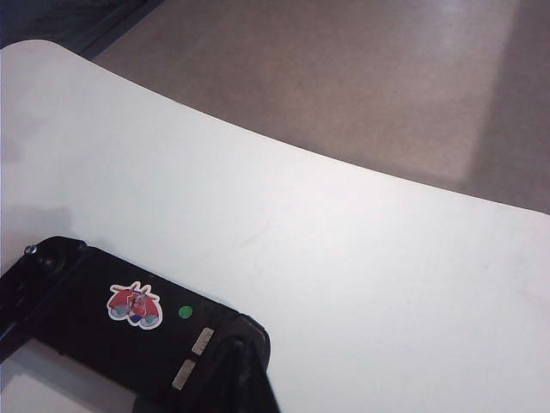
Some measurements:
**Before I do anything, I need to know how wide the red cartoon sticker at (132, 303) is.**
Around 28 mm.

**Figure out the length of the red cartoon sticker at (132, 303).**
Around 42 mm.

